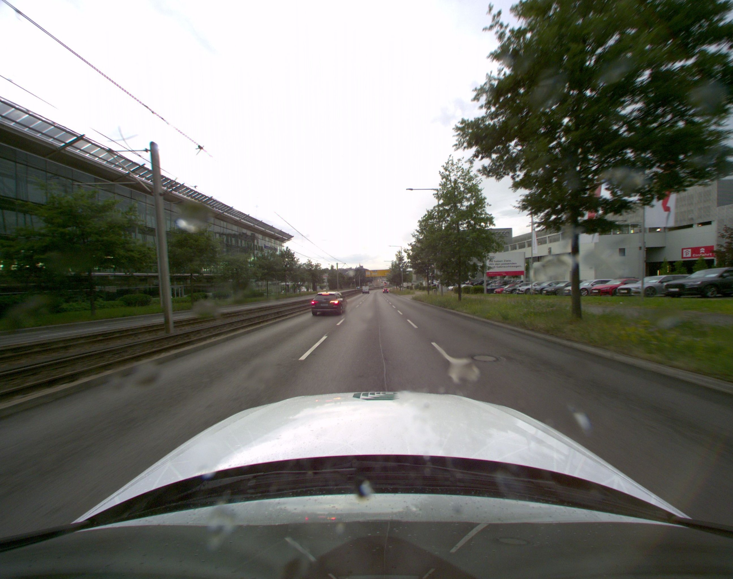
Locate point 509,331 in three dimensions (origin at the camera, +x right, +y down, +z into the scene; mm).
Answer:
(4687, 1473, 9329)

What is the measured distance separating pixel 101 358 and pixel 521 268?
4523 centimetres

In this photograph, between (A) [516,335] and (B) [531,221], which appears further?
(B) [531,221]

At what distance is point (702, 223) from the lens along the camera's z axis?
5515 centimetres

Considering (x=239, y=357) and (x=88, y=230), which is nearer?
(x=239, y=357)

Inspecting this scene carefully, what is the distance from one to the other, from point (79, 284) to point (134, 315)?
4740mm

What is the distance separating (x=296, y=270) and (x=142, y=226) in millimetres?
46241

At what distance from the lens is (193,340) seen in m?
8.61

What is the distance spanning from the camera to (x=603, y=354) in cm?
588

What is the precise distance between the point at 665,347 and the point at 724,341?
76cm

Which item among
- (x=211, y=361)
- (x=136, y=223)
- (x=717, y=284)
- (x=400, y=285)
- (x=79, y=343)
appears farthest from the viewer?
(x=400, y=285)

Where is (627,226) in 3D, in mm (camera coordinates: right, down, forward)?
(7847, -1858, 8392)

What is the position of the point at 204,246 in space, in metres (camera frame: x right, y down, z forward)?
(-19.99, -4.92, 32.88)

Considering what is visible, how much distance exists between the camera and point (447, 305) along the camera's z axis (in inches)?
790

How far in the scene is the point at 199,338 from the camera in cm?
893

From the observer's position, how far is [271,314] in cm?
1885

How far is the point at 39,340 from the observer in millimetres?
10566

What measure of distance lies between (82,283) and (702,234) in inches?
3446

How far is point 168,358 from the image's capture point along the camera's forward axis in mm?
6076

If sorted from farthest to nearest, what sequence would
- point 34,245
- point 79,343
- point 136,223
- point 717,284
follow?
1. point 136,223
2. point 34,245
3. point 717,284
4. point 79,343

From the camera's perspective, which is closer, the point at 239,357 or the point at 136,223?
the point at 239,357

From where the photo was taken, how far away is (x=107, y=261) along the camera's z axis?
21.3m

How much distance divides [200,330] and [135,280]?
66.1ft
